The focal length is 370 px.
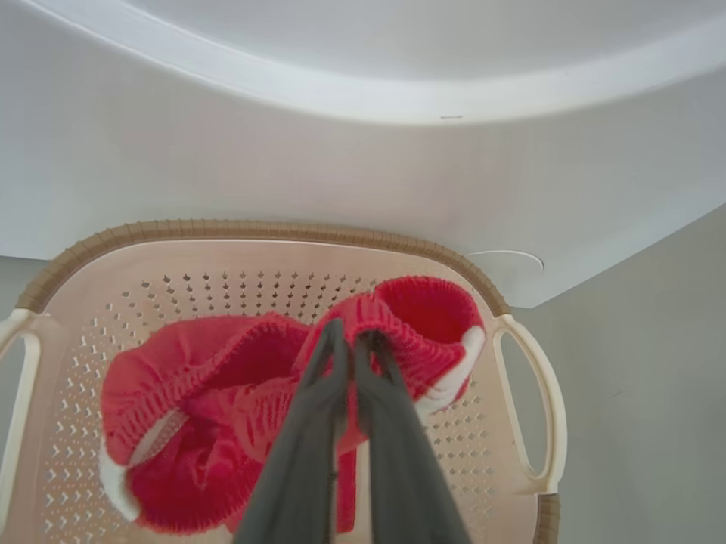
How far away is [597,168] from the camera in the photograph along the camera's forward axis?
0.710ft

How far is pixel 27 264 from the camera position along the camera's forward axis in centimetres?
30.5

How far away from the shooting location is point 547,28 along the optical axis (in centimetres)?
15.5

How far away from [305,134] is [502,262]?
0.22 meters

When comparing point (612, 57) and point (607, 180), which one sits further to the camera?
point (607, 180)

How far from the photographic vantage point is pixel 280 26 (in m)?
0.15

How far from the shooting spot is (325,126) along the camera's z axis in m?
0.18

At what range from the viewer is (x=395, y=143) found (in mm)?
193

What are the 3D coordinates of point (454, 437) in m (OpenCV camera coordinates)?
(0.067, 0.123, 0.275)

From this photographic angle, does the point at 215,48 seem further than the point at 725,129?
No

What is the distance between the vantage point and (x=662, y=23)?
0.15 meters

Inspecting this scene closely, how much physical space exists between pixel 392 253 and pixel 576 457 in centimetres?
29.3

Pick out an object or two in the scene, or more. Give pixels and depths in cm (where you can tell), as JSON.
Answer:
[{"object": "basket", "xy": [242, 227], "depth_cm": 24.1}, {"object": "red clothes", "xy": [196, 377]}]

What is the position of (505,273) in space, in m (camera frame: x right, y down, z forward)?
(0.134, 0.001, 0.348)

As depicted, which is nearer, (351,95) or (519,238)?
(351,95)

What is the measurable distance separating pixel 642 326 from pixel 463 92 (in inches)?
18.60

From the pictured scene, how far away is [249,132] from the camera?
18.1cm

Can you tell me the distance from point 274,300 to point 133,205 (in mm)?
127
